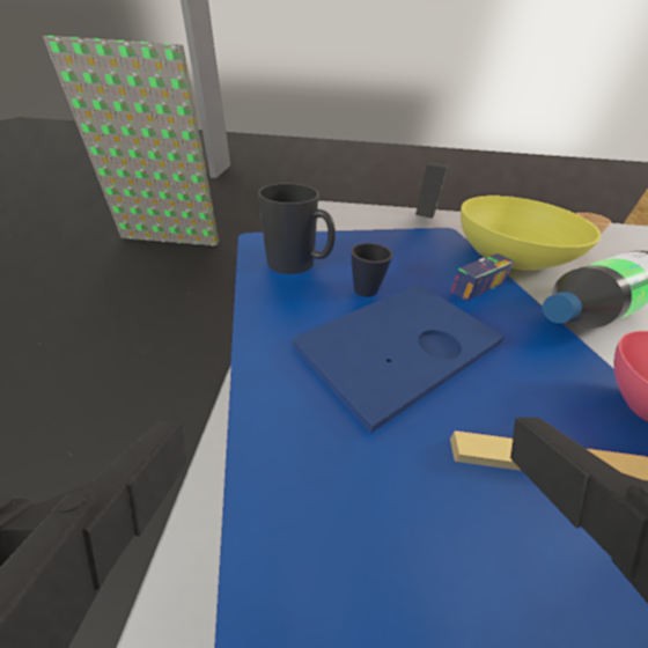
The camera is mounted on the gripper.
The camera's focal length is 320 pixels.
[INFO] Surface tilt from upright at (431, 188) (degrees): 0
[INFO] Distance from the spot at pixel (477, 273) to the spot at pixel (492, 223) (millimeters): 222
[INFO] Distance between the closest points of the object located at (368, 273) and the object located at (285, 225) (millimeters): 29
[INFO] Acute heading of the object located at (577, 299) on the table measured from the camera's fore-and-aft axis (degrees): 61
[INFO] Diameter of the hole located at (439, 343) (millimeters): 42
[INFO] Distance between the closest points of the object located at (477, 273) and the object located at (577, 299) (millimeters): 53
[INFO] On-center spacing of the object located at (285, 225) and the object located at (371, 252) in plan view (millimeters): 116
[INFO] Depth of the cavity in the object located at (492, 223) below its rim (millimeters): 54
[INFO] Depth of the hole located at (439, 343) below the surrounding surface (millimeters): 7
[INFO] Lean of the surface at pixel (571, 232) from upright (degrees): 26
